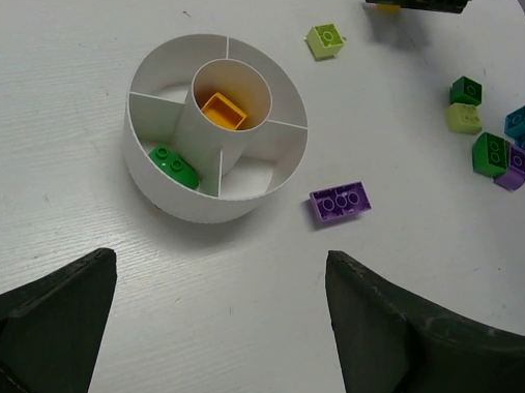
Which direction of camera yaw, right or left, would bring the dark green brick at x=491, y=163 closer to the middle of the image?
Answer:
right
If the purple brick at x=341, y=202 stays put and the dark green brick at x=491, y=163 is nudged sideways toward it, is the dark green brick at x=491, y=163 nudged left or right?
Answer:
left
